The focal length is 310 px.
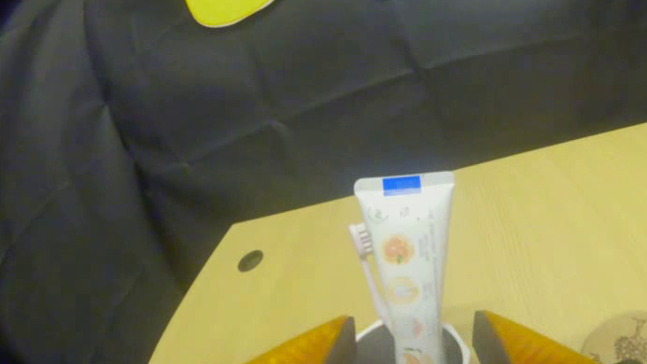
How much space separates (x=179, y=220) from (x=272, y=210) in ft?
0.854

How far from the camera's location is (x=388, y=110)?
1.779ft

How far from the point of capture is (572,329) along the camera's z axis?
16.1 centimetres

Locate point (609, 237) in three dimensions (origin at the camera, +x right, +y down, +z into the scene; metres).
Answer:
(0.308, 0.071, 0.211)

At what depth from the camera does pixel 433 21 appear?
1.402 feet

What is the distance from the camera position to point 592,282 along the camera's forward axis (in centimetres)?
18.5

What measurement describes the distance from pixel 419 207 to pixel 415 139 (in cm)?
48.4

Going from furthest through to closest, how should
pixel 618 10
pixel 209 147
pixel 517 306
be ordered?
1. pixel 209 147
2. pixel 618 10
3. pixel 517 306

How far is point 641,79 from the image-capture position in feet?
0.977

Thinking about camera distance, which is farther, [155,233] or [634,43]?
[155,233]

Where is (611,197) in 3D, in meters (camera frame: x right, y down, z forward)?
(0.364, 0.021, 0.252)

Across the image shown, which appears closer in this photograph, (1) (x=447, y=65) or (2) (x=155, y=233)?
(1) (x=447, y=65)

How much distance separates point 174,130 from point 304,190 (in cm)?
37.3

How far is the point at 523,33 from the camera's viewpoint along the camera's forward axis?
374 millimetres

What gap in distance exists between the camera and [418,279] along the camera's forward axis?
0.107 m

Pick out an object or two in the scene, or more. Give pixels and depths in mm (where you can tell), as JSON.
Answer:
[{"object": "toothbrush", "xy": [367, 266]}, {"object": "coaster", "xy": [630, 339], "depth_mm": 108}, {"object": "toothpaste", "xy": [409, 266], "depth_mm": 107}]

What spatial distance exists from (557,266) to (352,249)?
0.935 ft

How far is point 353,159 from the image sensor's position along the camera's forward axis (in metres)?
0.618
